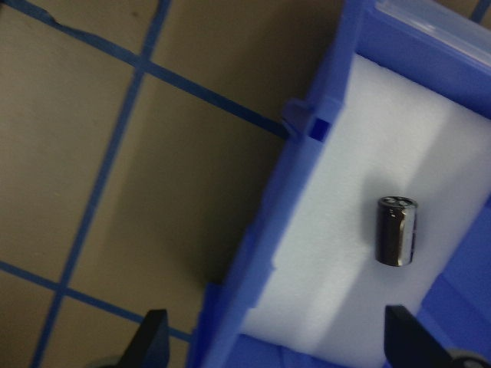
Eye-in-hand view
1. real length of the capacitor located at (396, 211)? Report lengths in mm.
Best guess, 63 mm.
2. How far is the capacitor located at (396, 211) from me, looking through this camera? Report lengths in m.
0.307 m.
